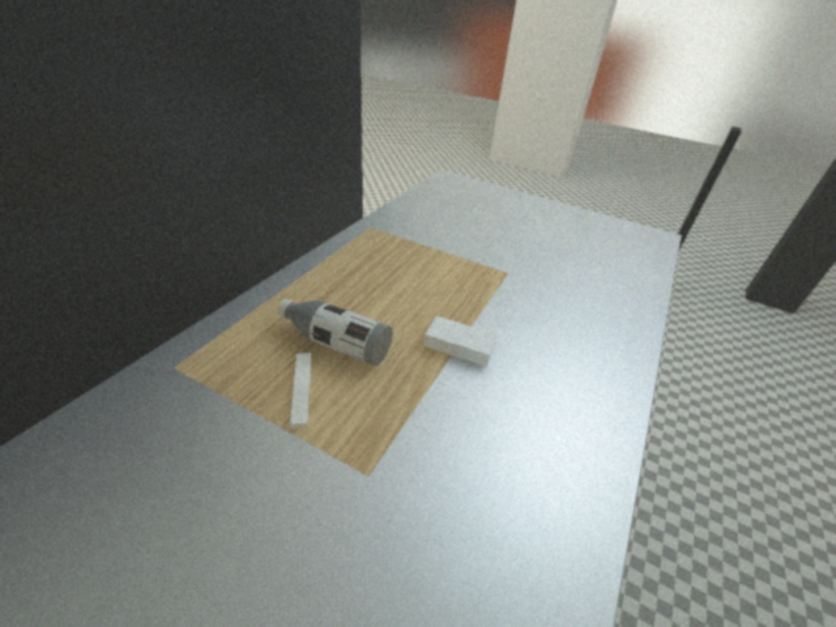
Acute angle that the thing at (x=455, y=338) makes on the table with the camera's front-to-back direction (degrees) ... 71 degrees
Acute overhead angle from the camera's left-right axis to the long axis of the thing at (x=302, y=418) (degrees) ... 81 degrees
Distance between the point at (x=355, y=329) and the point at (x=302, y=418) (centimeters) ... 14.5 centimeters
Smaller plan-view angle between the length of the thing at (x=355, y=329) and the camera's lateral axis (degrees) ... 25 degrees
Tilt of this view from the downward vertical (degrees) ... 51 degrees
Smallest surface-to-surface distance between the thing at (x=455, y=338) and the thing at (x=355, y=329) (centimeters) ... 5.2 centimeters
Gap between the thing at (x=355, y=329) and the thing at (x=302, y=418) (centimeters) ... 1.9 centimeters
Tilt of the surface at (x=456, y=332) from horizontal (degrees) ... 0 degrees
